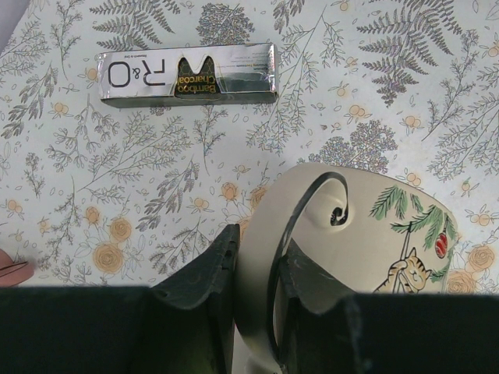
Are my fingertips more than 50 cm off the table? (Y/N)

N

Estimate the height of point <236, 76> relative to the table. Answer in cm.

It's 4.3 cm up.

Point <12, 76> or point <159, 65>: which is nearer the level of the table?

It's point <12, 76>.

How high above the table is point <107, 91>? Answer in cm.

It's 4.3 cm up.

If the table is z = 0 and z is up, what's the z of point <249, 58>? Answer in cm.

Its height is 4.2 cm.

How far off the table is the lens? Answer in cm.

The camera is at 37.9 cm.

